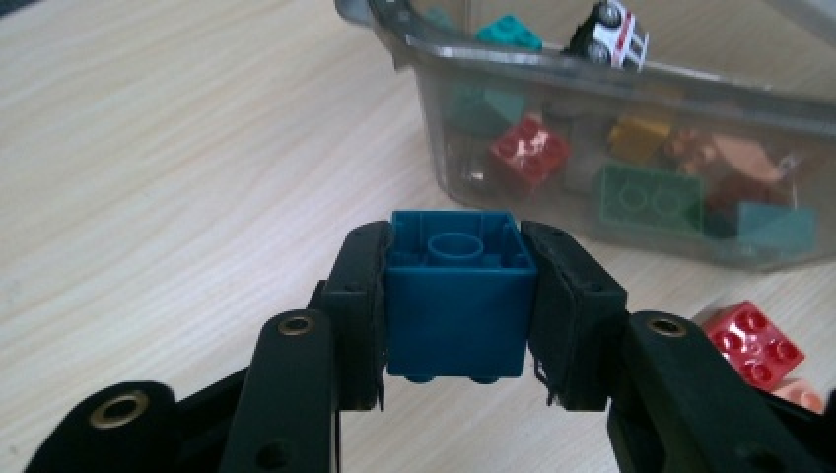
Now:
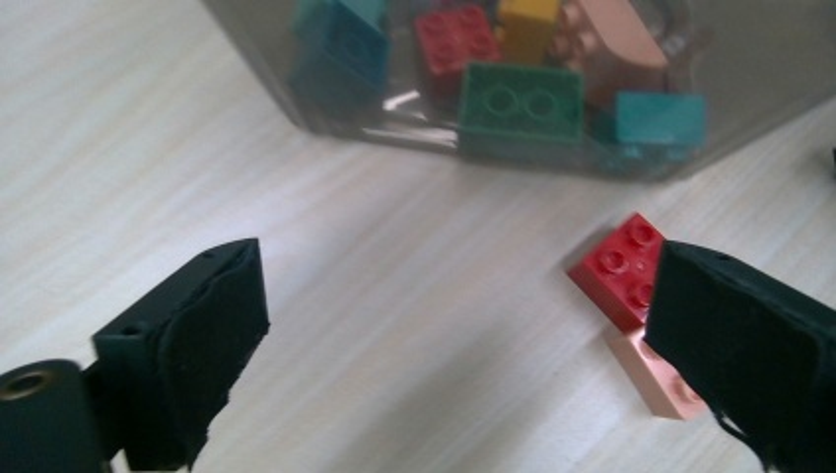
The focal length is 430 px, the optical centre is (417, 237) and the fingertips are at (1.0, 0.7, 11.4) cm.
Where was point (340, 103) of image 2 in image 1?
[487, 184]
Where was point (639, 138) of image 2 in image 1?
[756, 241]
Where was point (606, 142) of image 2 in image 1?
[716, 238]
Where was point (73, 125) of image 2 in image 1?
[267, 179]
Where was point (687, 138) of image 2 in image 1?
[798, 247]
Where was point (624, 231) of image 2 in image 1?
[738, 316]
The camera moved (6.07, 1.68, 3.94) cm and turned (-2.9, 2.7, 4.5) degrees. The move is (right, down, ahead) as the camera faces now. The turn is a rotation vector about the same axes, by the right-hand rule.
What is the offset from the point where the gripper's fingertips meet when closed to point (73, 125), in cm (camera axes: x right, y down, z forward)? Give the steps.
Match in image 1: (267, 179)
Lens distortion: small
With the camera's turn undone = (267, 179) rotated by (2.9, -2.7, -4.5) degrees = (238, 169)
Disparity in x = 238 - 73 = 165 px
Pixels from centre = 238 - 417 = -179 px
Depth = (focal length · move right - pixels from centre · move ahead) / disparity = (430 · 6.07 - (-179) · 3.94) / 165 = (2610.1 - (-705.26)) / 165 = 3315.36 / 165 = 20.1 cm
Right of the camera ≈ -16.3 cm
Down from the camera ≈ -5.3 cm
From the fingertips = (right, down, depth) - fingertips = (-16.3, -5.3, 20.1) - (1.0, 0.7, 11.4) = (-17.3, -6.0, 8.7) cm
Between the fingers? no
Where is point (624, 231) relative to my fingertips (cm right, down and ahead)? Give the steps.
Match in image 1: (738, 316)
Lens distortion: small
With the camera's turn undone = (738, 316) rotated by (2.9, -2.7, -4.5) degrees = (710, 268)
Disparity in x = 710 - 624 = 86 px
Pixels from centre = 710 - 417 = 293 px
Depth = (focal length · move right - pixels from centre · move ahead) / disparity = (430 · 6.07 - 293 · 3.94) / 86 = (2610.1 - 1154.42) / 86 = 1455.68 / 86 = 16.9 cm
Right of the camera = (x - centre x) · depth / focal length = (624 - 417) · 16.9 / 430 = 8.1 cm
Down from the camera = (y - centre y) · depth / focal length = (231 - 237) · 16.9 / 430 = -0.2 cm
From the fingertips = (right, down, depth) - fingertips = (8.1, -0.2, 16.9) - (1.0, 0.7, 11.4) = (7.1, -0.9, 5.5) cm
Between the fingers? no
